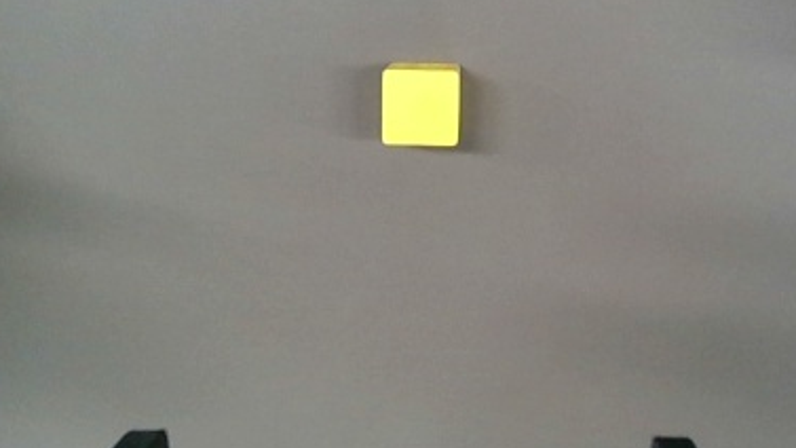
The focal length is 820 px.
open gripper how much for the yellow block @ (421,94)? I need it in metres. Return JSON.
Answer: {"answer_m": 0.05}
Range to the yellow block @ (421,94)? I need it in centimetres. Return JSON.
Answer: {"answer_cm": 53}
